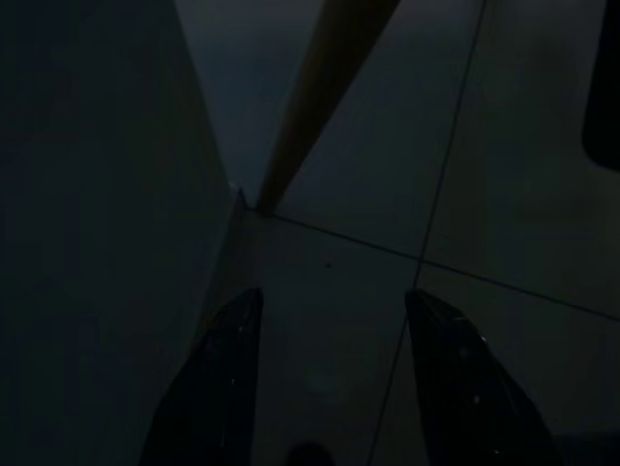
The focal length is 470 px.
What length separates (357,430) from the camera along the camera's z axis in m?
0.635

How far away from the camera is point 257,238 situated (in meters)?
0.673

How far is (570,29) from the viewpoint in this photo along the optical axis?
0.786m

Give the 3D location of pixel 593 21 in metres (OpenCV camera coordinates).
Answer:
(0.472, -0.352, 0.790)

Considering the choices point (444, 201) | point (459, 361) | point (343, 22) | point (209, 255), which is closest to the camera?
point (459, 361)

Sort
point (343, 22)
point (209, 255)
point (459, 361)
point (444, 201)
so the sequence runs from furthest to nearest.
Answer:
1. point (444, 201)
2. point (209, 255)
3. point (343, 22)
4. point (459, 361)

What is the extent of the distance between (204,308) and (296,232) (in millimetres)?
174

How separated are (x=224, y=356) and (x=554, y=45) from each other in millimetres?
876

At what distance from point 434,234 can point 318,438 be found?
335 millimetres

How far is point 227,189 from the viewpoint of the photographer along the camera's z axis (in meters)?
0.546

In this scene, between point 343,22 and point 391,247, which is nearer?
point 343,22

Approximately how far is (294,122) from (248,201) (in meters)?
0.255

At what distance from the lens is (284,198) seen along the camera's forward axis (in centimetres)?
68.6

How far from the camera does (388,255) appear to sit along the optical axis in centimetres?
68.4

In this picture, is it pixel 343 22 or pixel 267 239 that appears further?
pixel 267 239

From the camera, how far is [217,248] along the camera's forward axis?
56.3 cm

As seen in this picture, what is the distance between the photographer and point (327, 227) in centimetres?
68.5

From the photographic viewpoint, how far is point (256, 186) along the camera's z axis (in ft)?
2.245

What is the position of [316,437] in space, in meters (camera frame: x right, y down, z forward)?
(0.010, 0.281, 0.630)

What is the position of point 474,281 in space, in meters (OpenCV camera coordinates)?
(0.243, 0.071, 0.687)

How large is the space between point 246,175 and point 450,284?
0.338 metres

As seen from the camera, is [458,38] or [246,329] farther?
[458,38]

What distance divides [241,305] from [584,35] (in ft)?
2.940
